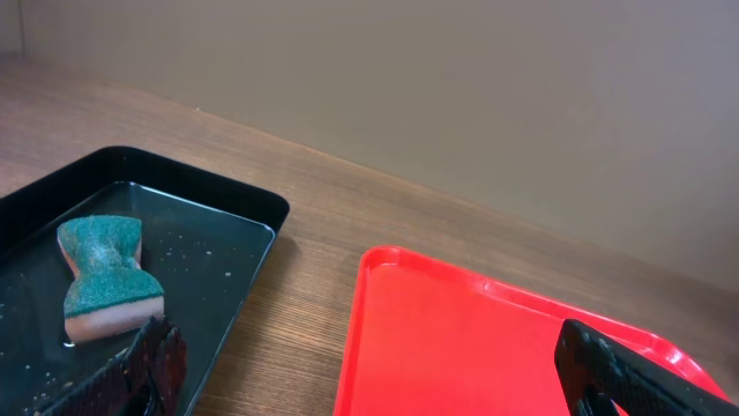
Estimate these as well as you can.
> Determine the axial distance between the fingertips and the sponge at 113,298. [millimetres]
112
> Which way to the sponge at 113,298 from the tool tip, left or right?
left
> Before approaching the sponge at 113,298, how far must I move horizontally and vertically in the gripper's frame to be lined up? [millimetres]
left by 160 and down by 80
